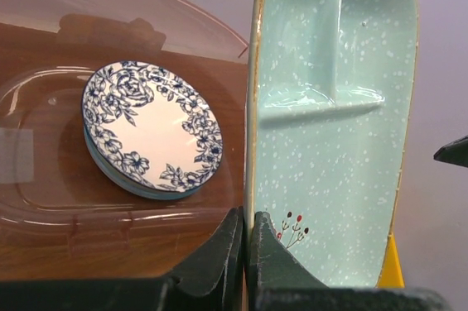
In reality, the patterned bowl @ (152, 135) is 0.208 meters wide.
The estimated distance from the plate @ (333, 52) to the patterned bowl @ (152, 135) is 0.361 meters.
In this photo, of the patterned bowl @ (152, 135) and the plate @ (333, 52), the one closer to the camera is the plate.
